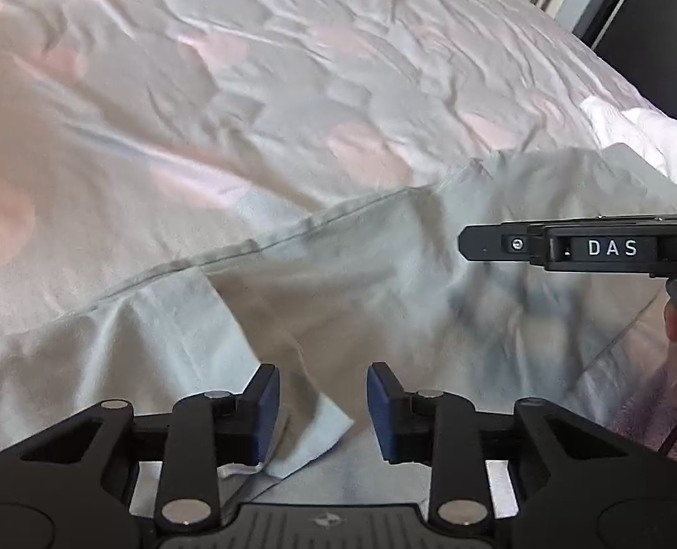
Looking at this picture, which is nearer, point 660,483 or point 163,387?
point 660,483

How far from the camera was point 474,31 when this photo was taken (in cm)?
62.2

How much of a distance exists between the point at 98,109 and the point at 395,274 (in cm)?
24.5

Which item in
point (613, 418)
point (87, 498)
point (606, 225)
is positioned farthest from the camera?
point (613, 418)

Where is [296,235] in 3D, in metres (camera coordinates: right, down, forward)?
(-0.025, -0.023, 0.281)

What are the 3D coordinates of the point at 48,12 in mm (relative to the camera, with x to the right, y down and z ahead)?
(-302, -273, 366)

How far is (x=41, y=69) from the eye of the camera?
31.0 centimetres

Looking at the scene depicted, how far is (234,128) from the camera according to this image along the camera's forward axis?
1.121 ft

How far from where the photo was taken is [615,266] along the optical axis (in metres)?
0.179

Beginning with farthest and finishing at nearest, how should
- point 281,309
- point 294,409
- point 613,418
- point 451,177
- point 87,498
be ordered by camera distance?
point 451,177, point 613,418, point 281,309, point 294,409, point 87,498

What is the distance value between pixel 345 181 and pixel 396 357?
14.5 cm

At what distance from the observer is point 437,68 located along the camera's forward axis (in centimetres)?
50.4

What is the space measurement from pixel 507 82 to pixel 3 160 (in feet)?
1.846

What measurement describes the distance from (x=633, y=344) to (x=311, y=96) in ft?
1.156

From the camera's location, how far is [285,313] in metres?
0.257

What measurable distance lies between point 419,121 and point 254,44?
18.0 cm

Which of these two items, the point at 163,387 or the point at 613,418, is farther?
the point at 613,418

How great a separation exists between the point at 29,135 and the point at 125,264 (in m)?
0.137

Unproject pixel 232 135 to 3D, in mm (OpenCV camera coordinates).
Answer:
(-79, -104, 336)

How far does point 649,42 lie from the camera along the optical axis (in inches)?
56.97

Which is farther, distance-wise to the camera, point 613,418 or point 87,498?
point 613,418

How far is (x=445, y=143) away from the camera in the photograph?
0.417m

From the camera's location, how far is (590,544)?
4.9 cm
